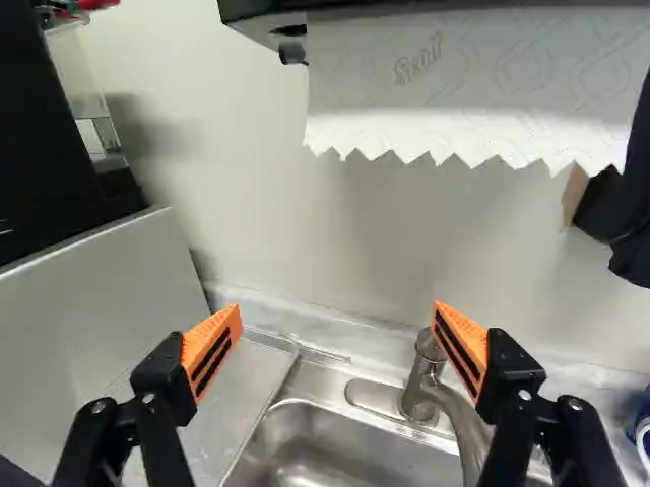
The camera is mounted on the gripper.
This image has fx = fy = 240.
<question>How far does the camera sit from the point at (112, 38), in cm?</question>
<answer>about 38.8 cm</answer>
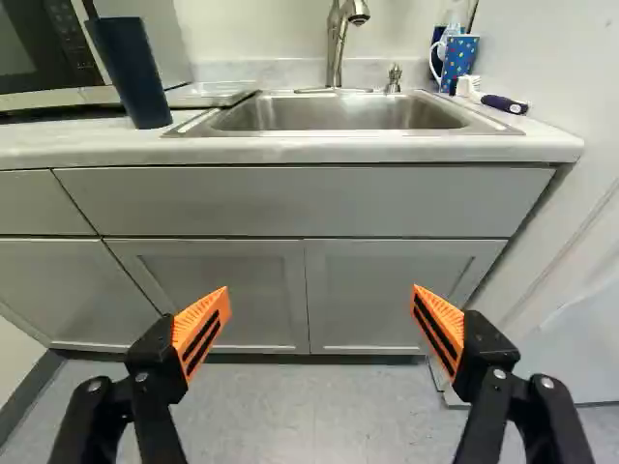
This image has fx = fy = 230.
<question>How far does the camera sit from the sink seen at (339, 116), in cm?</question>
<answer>about 76.0 cm</answer>
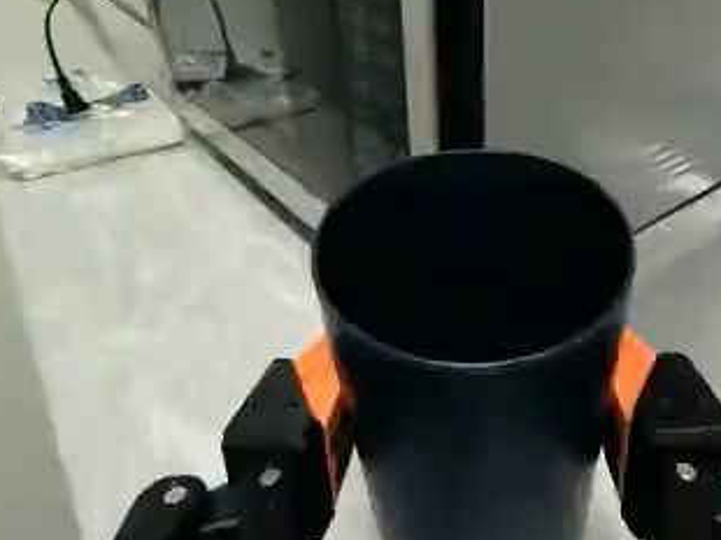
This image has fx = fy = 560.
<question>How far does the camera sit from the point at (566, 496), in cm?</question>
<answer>about 13.1 cm</answer>
